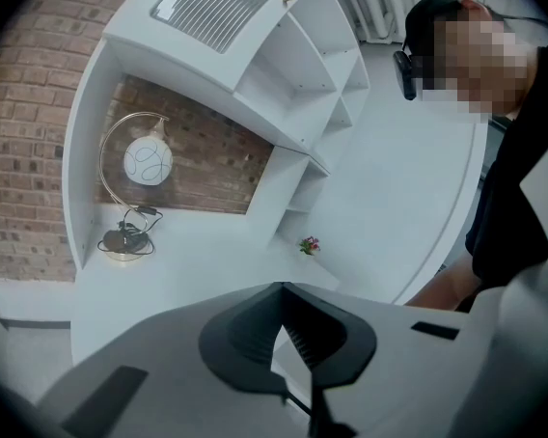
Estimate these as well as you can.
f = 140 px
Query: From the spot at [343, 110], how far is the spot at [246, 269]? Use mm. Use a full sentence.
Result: The direct distance between the spot at [343, 110] and the spot at [246, 269] works out to 898 mm.
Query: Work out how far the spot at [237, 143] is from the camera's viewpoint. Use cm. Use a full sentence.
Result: The spot at [237, 143] has a depth from the camera of 66.7 cm.
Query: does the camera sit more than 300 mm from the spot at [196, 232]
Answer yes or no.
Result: Yes
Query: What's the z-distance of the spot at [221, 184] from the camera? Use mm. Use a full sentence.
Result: The distance between the lens and the spot at [221, 184] is 737 mm.
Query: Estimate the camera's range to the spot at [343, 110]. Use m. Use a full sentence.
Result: From the viewpoint of this photo, the spot at [343, 110] is 0.590 m away.
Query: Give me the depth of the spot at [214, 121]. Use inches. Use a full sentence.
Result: In camera coordinates, the spot at [214, 121] has a depth of 20.9 in.
